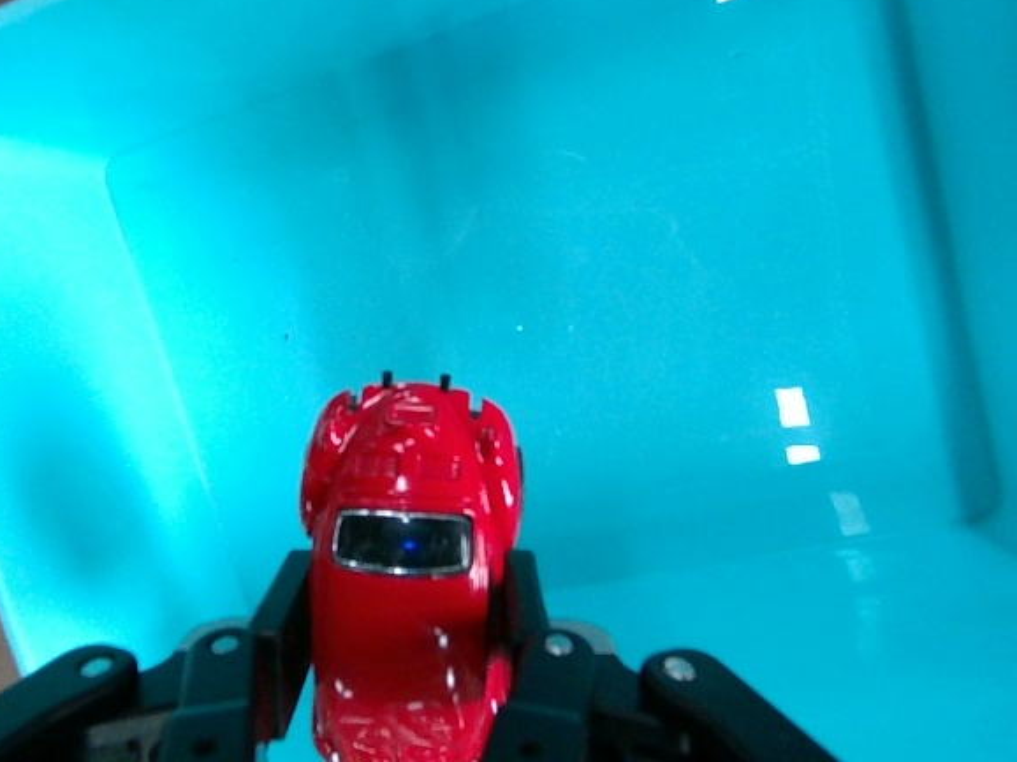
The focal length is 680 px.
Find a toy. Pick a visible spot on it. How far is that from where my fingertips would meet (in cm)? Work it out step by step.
Where the fingertips would meet: pixel (413, 590), depth ~ 16.4 cm
Toy: pixel (410, 586), depth ~ 12.9 cm
Ahead = object depth - fingertip depth = 12.9 - 16.4 = -3.5 cm
Right of the fingertips ~ 0.2 cm
Down from the fingertips ~ -1.3 cm
Straight-line distance = sqrt(ahead**2 + right**2 + down**2) = sqrt((-3.5)**2 + 0.2**2 + (-1.3)**2) = 3.7 cm
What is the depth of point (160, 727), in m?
0.100
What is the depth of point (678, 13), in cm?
21.9
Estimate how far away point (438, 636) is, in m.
0.132
